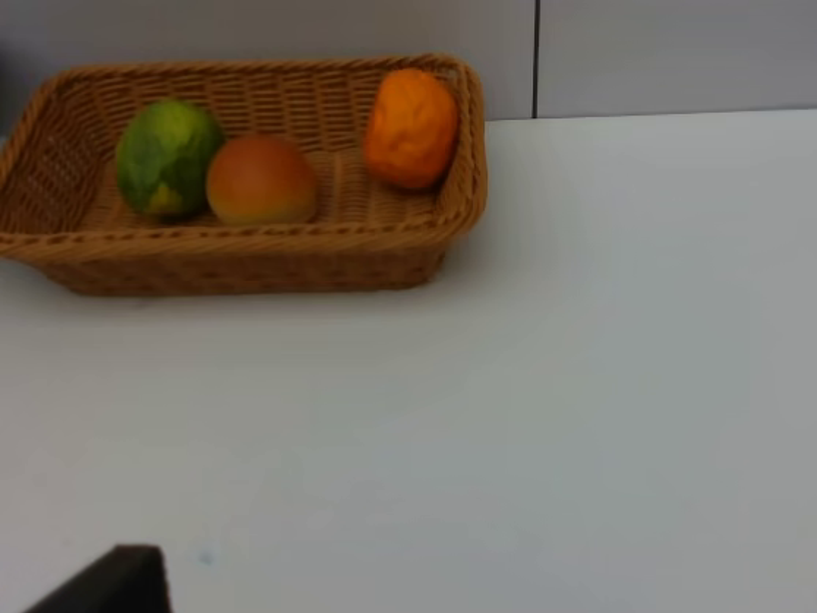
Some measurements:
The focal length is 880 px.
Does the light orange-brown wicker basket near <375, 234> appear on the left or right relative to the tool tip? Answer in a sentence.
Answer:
In the photo, the light orange-brown wicker basket near <375, 234> is found to the left of the gripper.
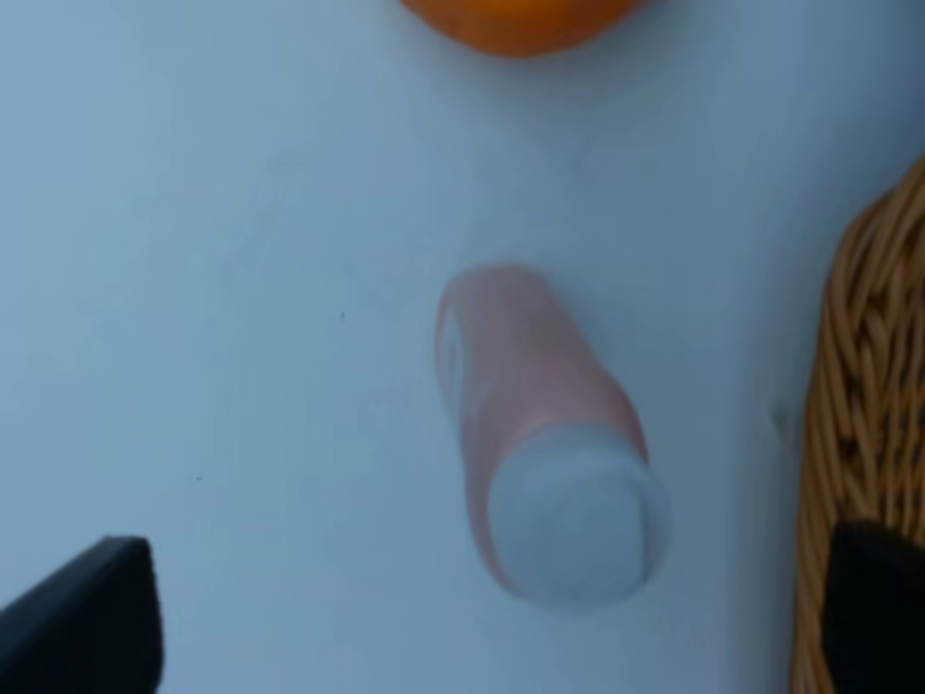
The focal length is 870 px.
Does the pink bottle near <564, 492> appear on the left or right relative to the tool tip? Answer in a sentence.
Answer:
In the photo, the pink bottle near <564, 492> is found to the right of the gripper.
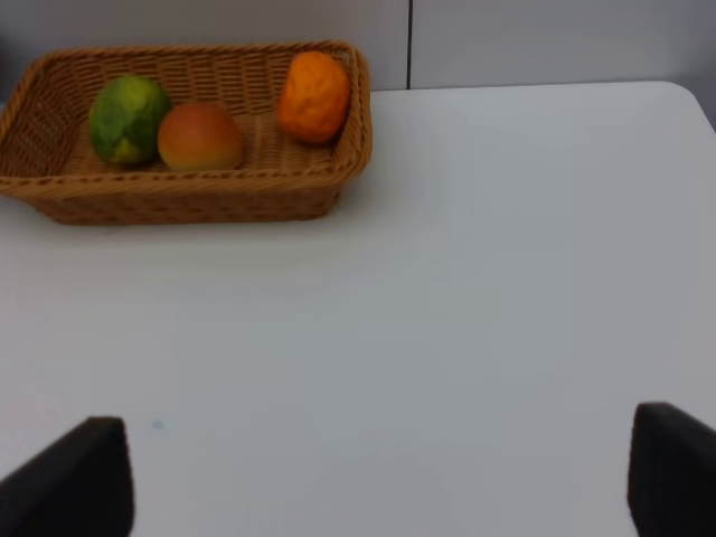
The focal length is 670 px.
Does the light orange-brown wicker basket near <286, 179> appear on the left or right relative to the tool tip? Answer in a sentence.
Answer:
In the photo, the light orange-brown wicker basket near <286, 179> is found to the left of the gripper.
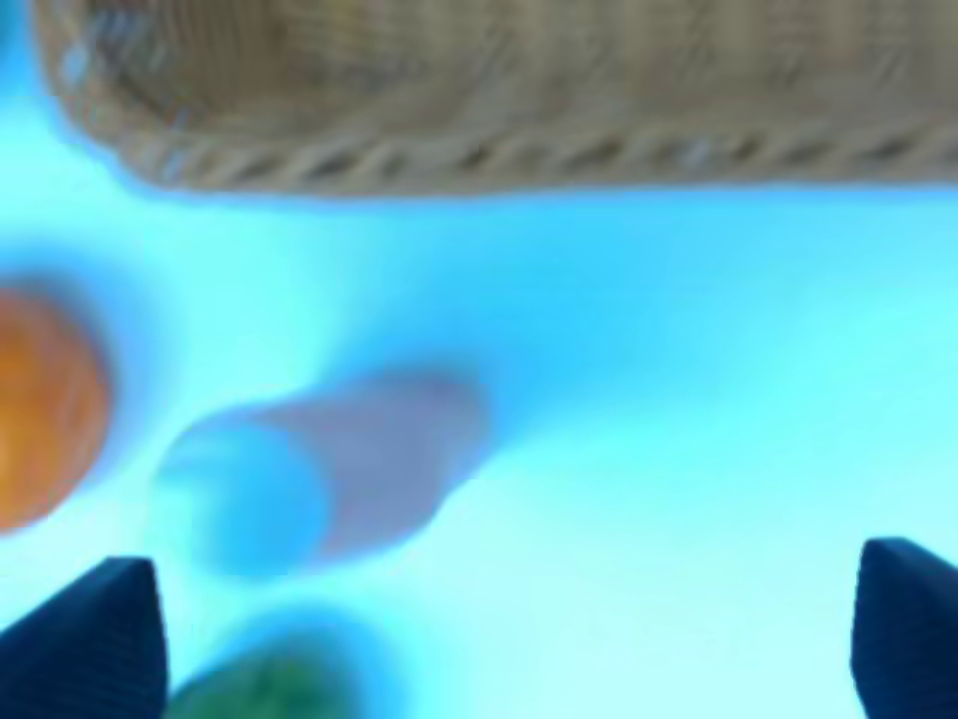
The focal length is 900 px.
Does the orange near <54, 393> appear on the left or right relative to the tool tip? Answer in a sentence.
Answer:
In the photo, the orange near <54, 393> is found to the left of the gripper.
